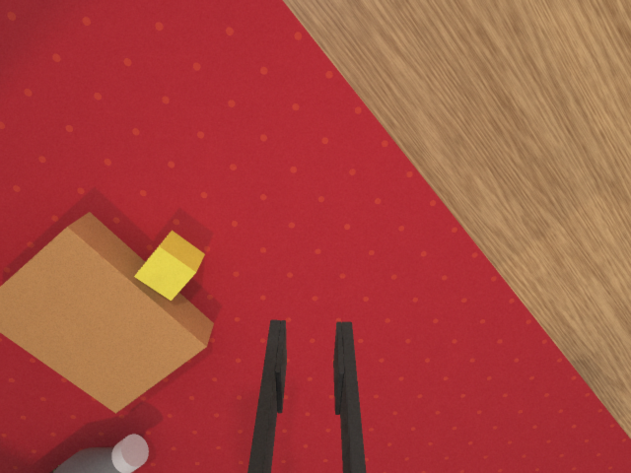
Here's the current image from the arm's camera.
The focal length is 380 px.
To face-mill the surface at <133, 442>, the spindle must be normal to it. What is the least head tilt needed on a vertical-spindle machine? 90 deg
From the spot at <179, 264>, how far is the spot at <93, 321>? 8.7 cm
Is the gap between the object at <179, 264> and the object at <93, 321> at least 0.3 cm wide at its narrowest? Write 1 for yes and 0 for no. 1
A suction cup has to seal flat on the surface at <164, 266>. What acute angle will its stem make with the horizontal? 90 deg
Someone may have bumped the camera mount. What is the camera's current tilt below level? 67 deg
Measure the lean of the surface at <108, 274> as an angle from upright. 90 deg
